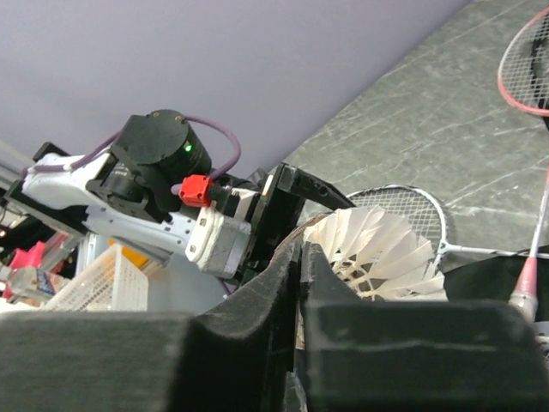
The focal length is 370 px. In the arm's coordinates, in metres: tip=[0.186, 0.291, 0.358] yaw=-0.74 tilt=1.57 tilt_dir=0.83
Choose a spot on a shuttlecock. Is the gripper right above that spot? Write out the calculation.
Shuttlecock: pixel (379, 255)
Spot straight below the gripper: (500, 407)
Error right in the image: about 0.016 m, after correcting for the viewing angle (in raw pixels, the point is left of the landing spot)
Error up in the image: about 0.014 m
Image right, in the arm's axes = (cos(yaw), sin(yaw)) = (cos(-0.74), sin(-0.74)) = (0.738, -0.674)
Image up, in the arm's axes = (-sin(yaw), cos(yaw)) = (0.674, 0.738)
Move = error right * image right + error up * image up = 0.016 * (0.738, -0.674) + 0.014 * (0.674, 0.738) = (0.021, 0.000) m
Goal = tip + move = (0.186, 0.291) + (0.021, 0.000) = (0.207, 0.291) m
Length of the move = sqrt(0.021^2 + 0.000^2) = 0.021 m
Lined up (within 0.02 m)? 0.021 >= 0.02, so no
